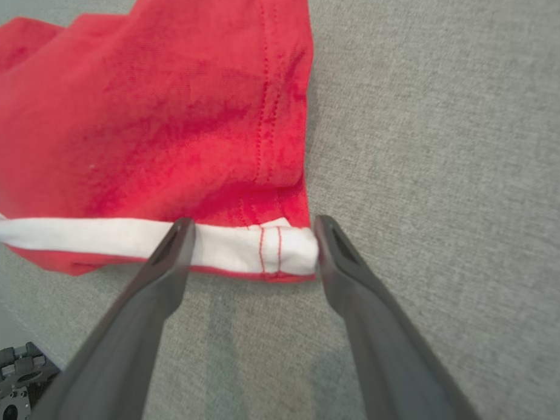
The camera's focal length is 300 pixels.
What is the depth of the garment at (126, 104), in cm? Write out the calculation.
Real size ≈ 8.6 cm
Edges: (126, 14), (126, 261)
Size in the image = 261 − 14 = 247 px
Distance = focal length × real size / size in the image = 300 × 8.6 / 247 = 10.4 cm
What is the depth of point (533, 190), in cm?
10.3
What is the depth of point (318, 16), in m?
0.161
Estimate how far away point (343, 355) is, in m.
0.106
